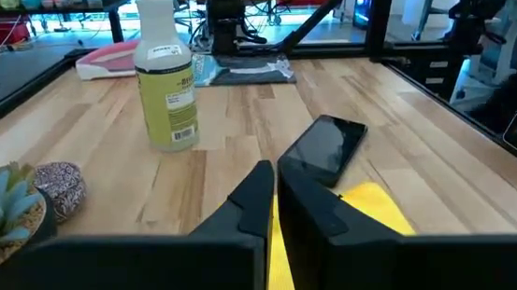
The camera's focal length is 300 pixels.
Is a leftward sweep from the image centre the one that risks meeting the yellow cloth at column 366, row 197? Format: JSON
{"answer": "no"}

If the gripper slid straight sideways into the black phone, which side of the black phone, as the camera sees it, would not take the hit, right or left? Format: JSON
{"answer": "right"}

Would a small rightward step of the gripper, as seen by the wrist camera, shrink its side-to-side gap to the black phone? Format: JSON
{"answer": "yes"}

